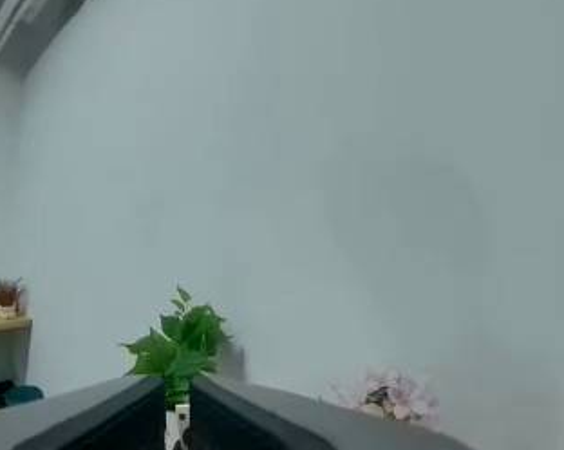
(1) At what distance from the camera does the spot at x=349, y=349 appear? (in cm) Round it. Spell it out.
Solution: Fifty-one centimetres
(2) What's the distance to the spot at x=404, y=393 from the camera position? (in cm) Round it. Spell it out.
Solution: Thirty-eight centimetres
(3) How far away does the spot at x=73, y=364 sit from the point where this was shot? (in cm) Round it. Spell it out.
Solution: Eighty-three centimetres
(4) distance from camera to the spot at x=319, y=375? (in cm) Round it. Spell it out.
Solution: Fifty-two centimetres
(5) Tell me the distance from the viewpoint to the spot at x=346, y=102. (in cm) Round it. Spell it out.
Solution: Fifty-five centimetres
